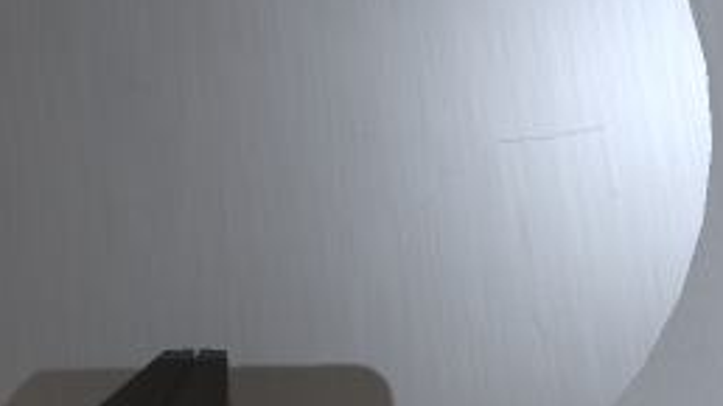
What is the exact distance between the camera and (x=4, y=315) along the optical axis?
0.14 meters

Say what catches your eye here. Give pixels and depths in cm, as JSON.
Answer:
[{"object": "plate", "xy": [416, 127], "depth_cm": 12.2}]

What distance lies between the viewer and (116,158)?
133mm

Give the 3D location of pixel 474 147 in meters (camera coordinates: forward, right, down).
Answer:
(0.120, 0.020, -0.010)

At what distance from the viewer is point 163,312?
12.9 cm

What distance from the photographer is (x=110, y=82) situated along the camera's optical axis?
0.439 ft

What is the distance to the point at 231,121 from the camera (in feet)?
0.42

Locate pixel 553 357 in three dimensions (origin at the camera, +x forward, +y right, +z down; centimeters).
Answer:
(11.5, 3.2, 2.6)

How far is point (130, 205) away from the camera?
13.1cm

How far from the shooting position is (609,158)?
11.5 centimetres

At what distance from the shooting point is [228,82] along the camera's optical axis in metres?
0.13
